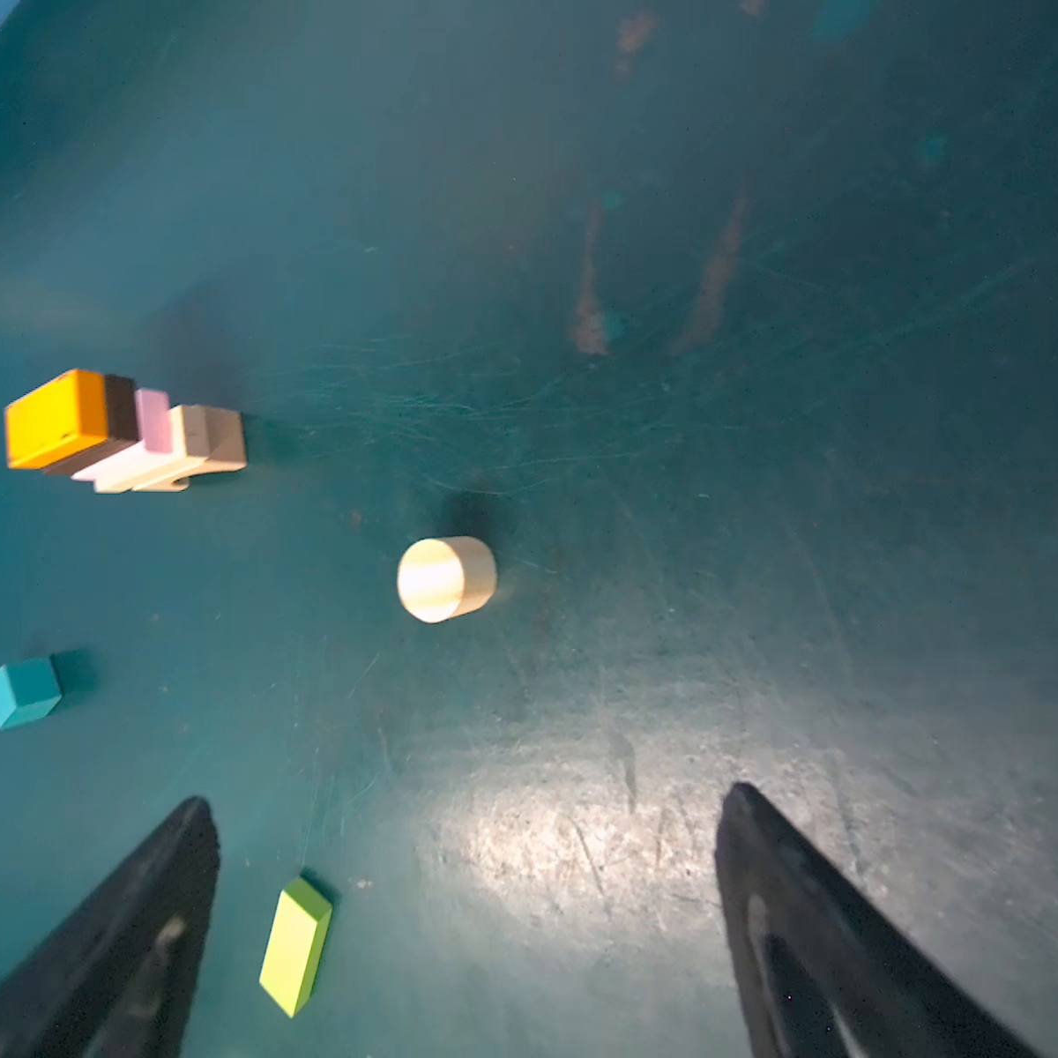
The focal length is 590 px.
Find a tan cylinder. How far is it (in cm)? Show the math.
Location: (444, 578)
Edge pixels: (396, 583), (498, 576)
Size in pixels = √((498 − 396)² + (583 − 576)²) = 102 px
Physical size ≈ 4.2 cm
Depth = focal length × physical size / size in pixels = 590 × 4.2 / 102 = 24.3 cm
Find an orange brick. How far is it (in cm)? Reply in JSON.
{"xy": [55, 420], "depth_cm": 26.0}
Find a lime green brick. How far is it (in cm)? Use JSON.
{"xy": [297, 944], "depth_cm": 28.9}
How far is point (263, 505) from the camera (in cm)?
32.0
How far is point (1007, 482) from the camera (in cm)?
17.2
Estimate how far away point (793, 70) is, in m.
0.202
